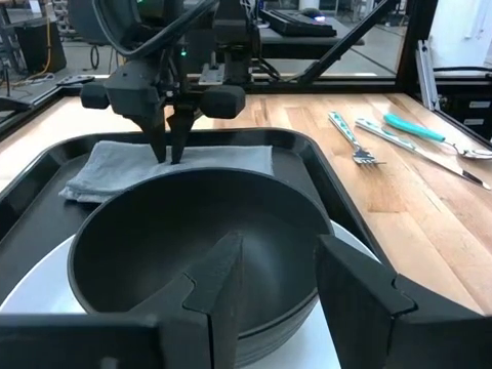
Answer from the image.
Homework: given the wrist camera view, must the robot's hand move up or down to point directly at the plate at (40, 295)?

down

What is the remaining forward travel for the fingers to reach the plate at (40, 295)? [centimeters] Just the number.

8.9

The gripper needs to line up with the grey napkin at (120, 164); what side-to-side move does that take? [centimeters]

left by 17.5

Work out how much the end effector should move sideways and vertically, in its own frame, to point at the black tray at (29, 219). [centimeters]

left by 24.3, down by 9.5

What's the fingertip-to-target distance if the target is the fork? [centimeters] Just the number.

38.1

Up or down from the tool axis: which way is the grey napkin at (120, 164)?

down

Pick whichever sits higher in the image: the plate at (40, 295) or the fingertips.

the fingertips

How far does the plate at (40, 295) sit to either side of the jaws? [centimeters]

left by 15.4

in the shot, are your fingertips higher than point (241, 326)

yes

